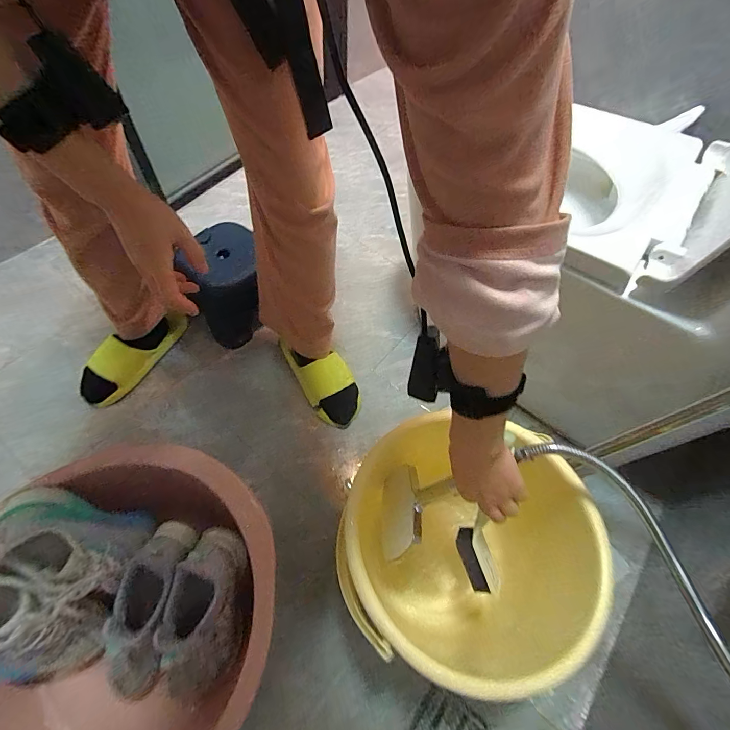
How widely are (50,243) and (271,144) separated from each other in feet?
2.994

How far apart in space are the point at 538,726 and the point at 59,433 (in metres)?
1.008

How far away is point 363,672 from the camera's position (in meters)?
0.619

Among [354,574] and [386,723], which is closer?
[354,574]

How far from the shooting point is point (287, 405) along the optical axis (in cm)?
84.0

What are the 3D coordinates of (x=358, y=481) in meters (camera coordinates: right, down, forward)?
(-0.008, 0.152, 0.499)

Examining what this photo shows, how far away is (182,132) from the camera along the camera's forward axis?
111.5cm

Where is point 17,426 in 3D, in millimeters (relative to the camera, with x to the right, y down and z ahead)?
(-726, 127, 794)

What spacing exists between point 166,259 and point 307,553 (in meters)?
0.546

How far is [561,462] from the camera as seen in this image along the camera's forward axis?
20.11 inches

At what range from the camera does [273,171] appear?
49.5 centimetres

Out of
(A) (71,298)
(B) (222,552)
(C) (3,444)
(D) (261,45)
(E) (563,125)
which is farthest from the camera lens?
(A) (71,298)

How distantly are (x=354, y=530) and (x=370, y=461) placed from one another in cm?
9.4

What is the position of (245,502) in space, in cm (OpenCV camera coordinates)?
(-17.3, 19.8, 55.1)

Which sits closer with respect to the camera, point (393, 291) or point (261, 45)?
point (261, 45)

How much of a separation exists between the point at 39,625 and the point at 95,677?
180 mm

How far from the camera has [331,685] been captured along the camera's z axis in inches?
23.63

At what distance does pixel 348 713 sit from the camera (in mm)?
585

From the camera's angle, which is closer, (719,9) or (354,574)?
(354,574)

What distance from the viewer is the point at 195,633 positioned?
0.501 metres

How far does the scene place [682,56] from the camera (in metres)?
0.780

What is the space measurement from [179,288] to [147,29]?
102.2 centimetres

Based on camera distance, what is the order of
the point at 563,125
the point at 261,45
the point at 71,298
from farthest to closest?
the point at 71,298, the point at 261,45, the point at 563,125
